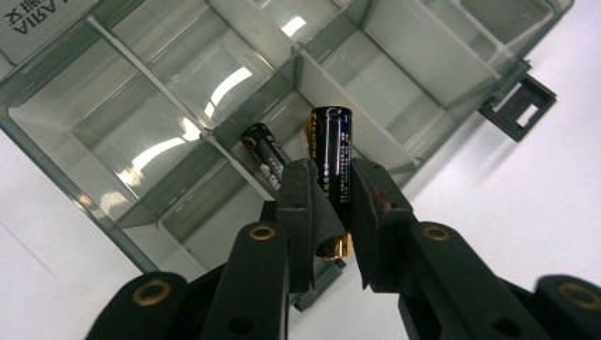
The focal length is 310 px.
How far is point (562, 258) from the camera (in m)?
0.158
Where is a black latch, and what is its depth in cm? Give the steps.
Position in the image: (516, 114)
Endpoints: (497, 126), (537, 82)
Span in the image = √((537 − 497)² + (126 − 82)²) = 59 px
Actual span ≈ 2.7 cm
Distance = focal length × actual span / span in the image = 310 × 2.7 / 59 = 14.2 cm
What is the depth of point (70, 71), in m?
0.151
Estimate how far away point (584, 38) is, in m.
0.172
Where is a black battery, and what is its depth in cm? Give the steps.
Position in the image: (257, 138)
Endpoints: (257, 162), (280, 146)
Span in the image = √((280 − 257)² + (162 − 146)²) = 28 px
Actual span ≈ 1.3 cm
Distance = focal length × actual span / span in the image = 310 × 1.3 / 28 = 14.4 cm
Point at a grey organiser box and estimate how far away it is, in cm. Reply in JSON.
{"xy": [410, 75], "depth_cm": 16.0}
